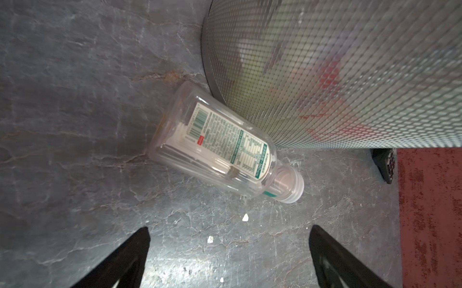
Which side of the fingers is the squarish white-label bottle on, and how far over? left 1.6 cm
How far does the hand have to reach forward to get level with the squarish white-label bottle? 3.9 cm
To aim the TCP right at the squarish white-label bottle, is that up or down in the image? up
